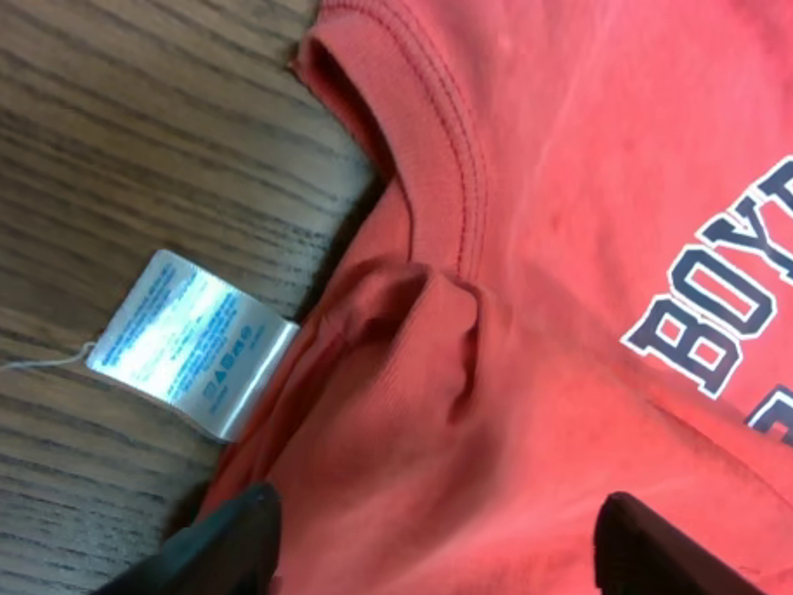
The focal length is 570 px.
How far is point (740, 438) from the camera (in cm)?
18.6
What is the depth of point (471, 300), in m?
0.140
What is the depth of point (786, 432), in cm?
19.8
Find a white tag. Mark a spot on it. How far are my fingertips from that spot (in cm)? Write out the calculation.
Where the fingertips would meet: at (437, 513), depth ≈ 9.5 cm
White tag: at (190, 339), depth ≈ 13.5 cm
Ahead = object depth - fingertip depth = 13.5 - 9.5 = 4.0 cm
Right of the fingertips ≈ -6.0 cm
Down from the fingertips ≈ -2.8 cm
Straight-line distance = sqrt(ahead^2 + right^2 + down^2) = sqrt(4.0^2 + (-6.0)^2 + (-2.8)^2) = 7.7 cm
